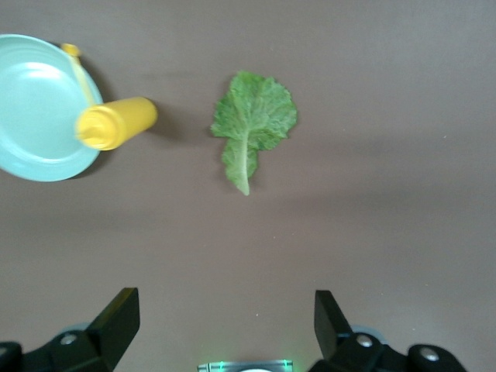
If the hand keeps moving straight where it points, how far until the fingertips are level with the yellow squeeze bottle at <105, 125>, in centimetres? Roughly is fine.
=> Looks like 15 cm.
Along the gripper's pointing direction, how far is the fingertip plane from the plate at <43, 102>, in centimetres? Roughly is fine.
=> Approx. 28 cm.
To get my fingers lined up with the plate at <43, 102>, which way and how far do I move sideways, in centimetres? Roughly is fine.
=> 28 cm to the left.
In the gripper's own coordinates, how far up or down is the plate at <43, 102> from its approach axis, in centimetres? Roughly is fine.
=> The TCP, moving up or down in the end effector's frame to center on the plate at <43, 102>, needs to go 15 cm up.
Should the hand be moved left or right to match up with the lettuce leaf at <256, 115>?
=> Right, no doubt.
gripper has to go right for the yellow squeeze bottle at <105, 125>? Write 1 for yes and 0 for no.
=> 0
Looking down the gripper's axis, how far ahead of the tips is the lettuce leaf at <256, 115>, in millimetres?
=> Close to 283 mm.
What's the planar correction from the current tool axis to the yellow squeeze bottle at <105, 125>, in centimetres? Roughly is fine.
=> Move the gripper 13 cm to the left and 10 cm up.
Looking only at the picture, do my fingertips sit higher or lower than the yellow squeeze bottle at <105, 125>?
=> In the picture, the fingertips appear lower than the yellow squeeze bottle at <105, 125>.
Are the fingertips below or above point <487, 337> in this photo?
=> In the photo, the fingertips are above point <487, 337>.
